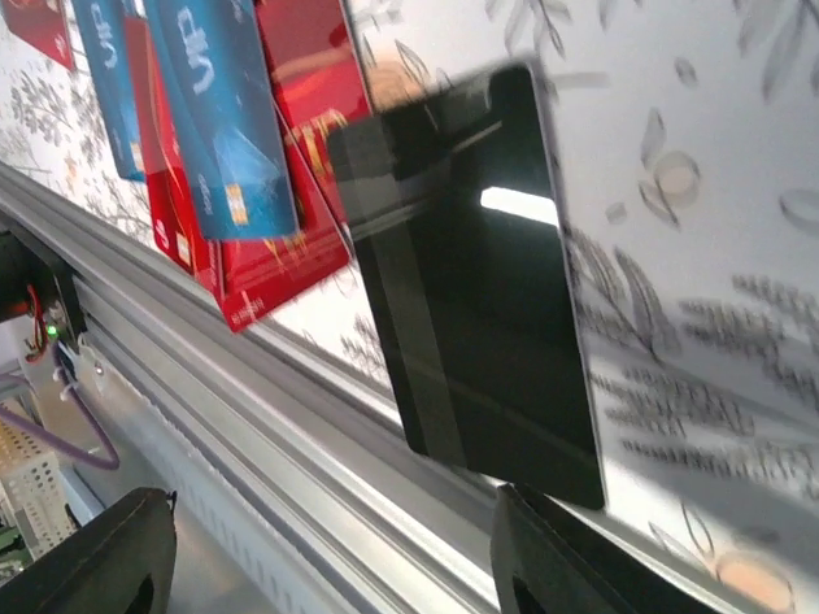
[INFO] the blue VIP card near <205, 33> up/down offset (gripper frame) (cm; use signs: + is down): -8
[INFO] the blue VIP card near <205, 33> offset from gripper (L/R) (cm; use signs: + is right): -4
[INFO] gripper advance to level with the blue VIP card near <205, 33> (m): 0.09
